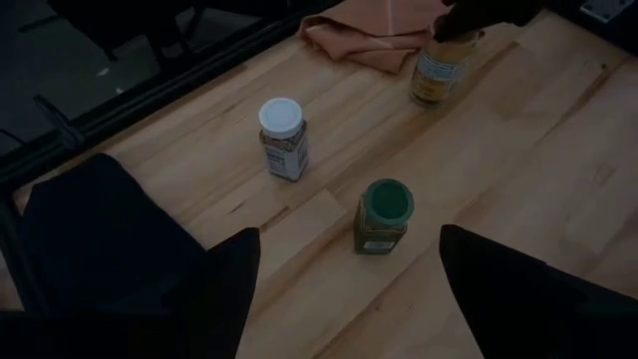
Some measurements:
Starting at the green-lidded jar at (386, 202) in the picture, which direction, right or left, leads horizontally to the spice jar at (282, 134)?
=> Left.
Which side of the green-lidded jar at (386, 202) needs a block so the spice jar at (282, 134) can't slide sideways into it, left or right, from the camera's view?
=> Left.
